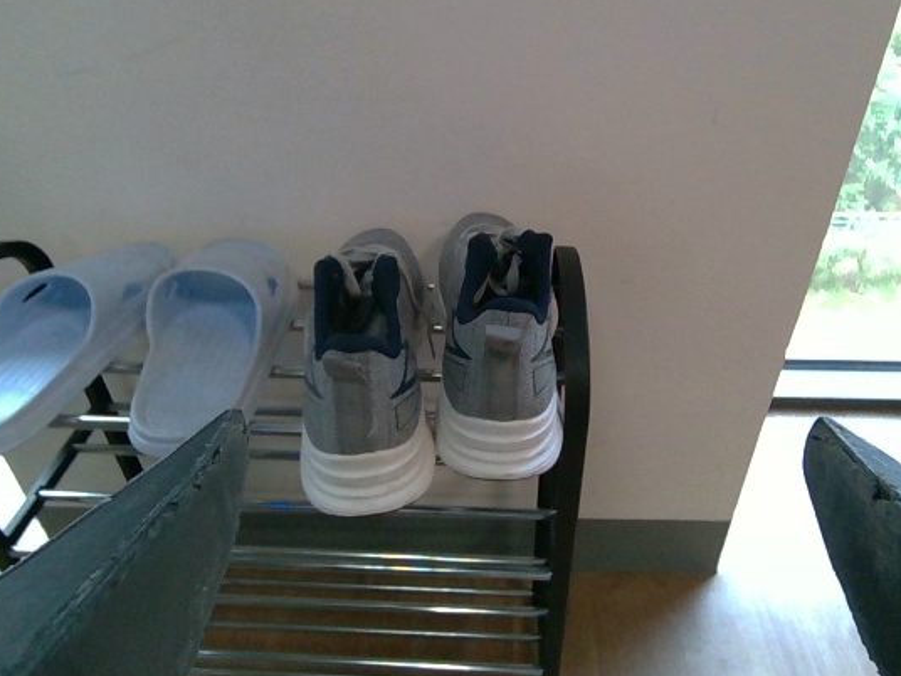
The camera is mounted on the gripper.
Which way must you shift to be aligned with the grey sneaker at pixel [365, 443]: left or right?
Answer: Should be left.
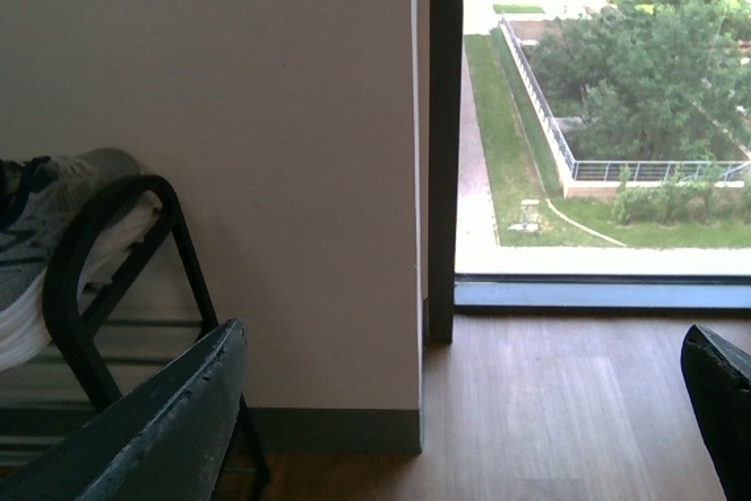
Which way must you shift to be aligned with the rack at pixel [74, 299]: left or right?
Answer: Should be left.
